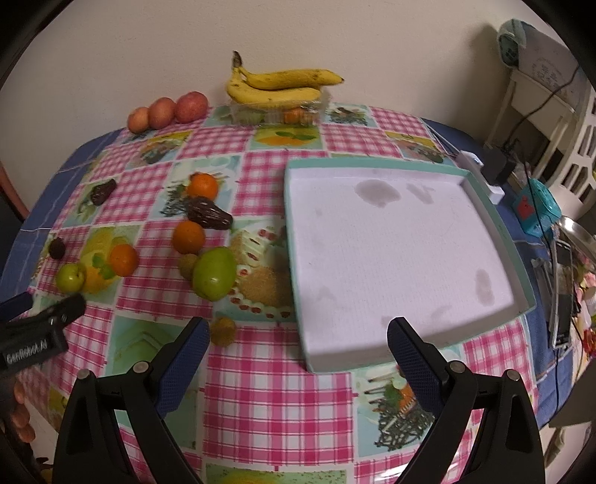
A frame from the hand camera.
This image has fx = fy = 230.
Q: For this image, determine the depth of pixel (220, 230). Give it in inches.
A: 9.7 inches
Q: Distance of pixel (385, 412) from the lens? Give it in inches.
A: 5.9 inches
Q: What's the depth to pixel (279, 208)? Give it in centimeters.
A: 26.6 centimeters
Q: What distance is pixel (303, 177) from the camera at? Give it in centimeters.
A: 28.2 centimeters
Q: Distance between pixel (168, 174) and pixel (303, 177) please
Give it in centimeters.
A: 21.5 centimeters
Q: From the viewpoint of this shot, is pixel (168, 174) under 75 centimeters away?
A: Yes
